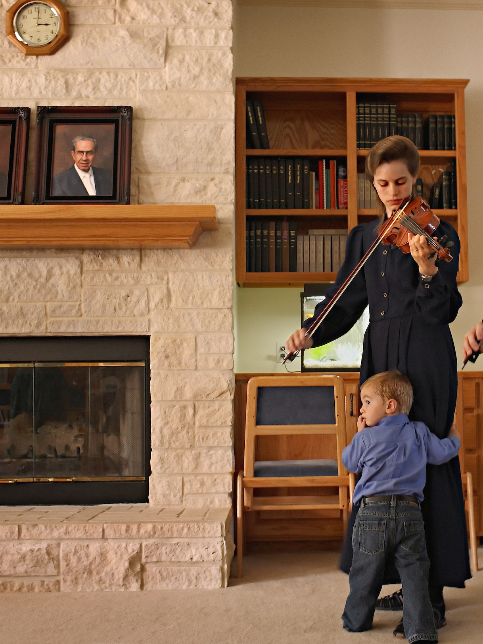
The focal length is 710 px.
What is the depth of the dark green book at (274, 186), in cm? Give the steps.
Edges: (276, 158), (274, 208)
Real span: about 24.1 cm
Apparent span = sqrt((276 - 274)^2 + (208 - 158)^2) = 50 px
Distance = focal length * real span / apparent span = 710 * 24.1 / 50 = 342.2 cm
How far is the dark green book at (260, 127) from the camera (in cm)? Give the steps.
Edges: (257, 100), (265, 149)
Real span: about 24.3 cm
Apparent span = sqrt((265 - 257)^2 + (149 - 100)^2) = 50 px
Distance = focal length * real span / apparent span = 710 * 24.3 / 50 = 345.1 cm
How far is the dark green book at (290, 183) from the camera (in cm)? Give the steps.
Edges: (290, 158), (289, 208)
Real span: about 24.2 cm
Apparent span = sqrt((290 - 289)^2 + (208 - 158)^2) = 50 px
Distance = focal length * real span / apparent span = 710 * 24.2 / 50 = 343.6 cm
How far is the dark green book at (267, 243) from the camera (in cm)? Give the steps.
Edges: (268, 221), (267, 271)
Real span: about 24.2 cm
Apparent span = sqrt((268 - 267)^2 + (271 - 221)^2) = 50 px
Distance = focal length * real span / apparent span = 710 * 24.2 / 50 = 343.6 cm
